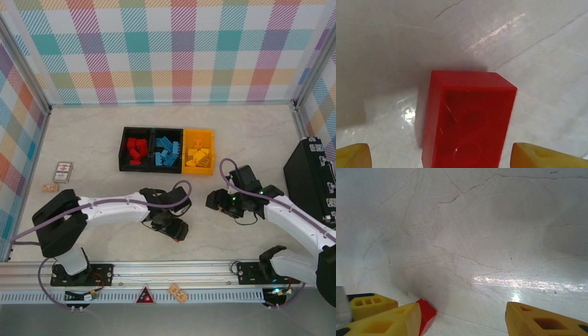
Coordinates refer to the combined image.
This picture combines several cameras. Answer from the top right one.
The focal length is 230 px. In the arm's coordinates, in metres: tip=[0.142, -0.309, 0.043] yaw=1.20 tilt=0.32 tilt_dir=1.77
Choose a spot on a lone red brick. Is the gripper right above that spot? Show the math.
Lone red brick: pixel (466, 128)
Spot straight below the gripper: (438, 151)
Error right in the picture ≈ 0.013 m
Error up in the picture ≈ 0.009 m
Picture right, in the arm's axes = (cos(yaw), sin(yaw)) = (cos(1.20), sin(1.20)) = (0.362, 0.932)
Picture up, in the arm's axes = (-sin(yaw), cos(yaw)) = (-0.932, 0.362)
Move = error right · picture right + error up · picture up = 0.013 · (0.362, 0.932) + 0.009 · (-0.932, 0.362) = (-0.004, 0.015) m
Goal = tip + move = (0.142, -0.309) + (-0.004, 0.015) = (0.138, -0.294) m
Distance to move = √((-0.004)² + 0.015²) = 0.016 m
Lined up (within 0.02 m)? 0.016 < 0.02, so yes
